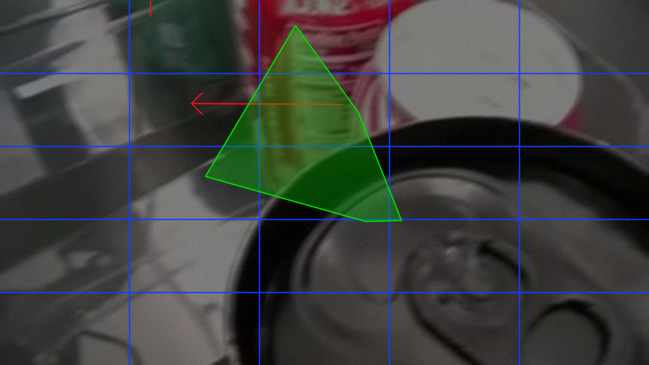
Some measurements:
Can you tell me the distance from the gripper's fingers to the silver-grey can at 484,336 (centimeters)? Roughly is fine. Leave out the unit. 4
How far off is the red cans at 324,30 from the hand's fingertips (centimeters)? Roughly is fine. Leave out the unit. 13
